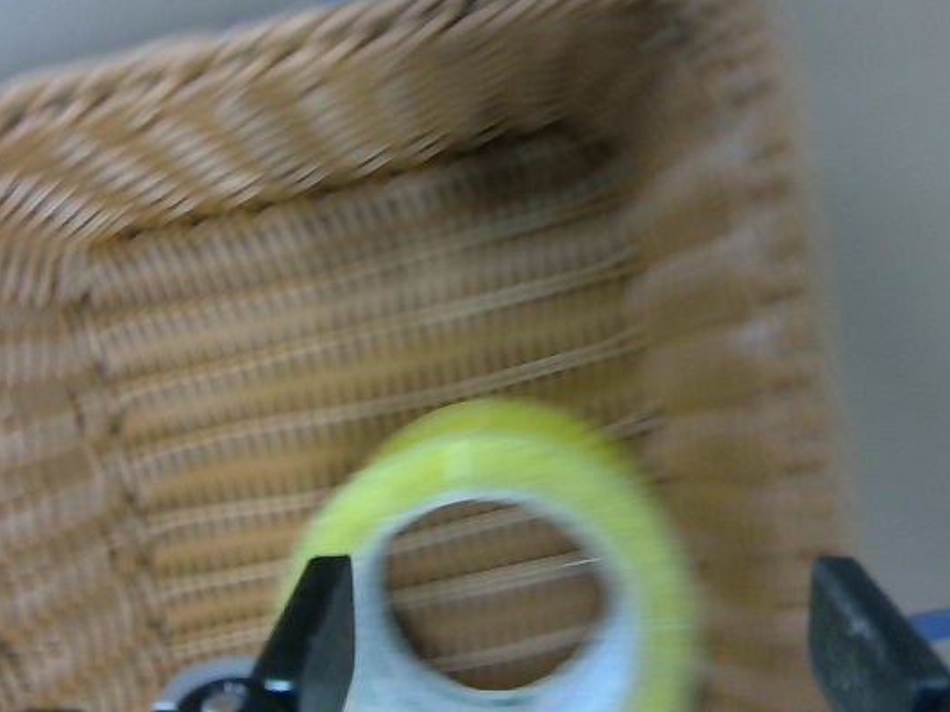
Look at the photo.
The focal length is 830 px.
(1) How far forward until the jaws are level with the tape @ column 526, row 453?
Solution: 0.054m
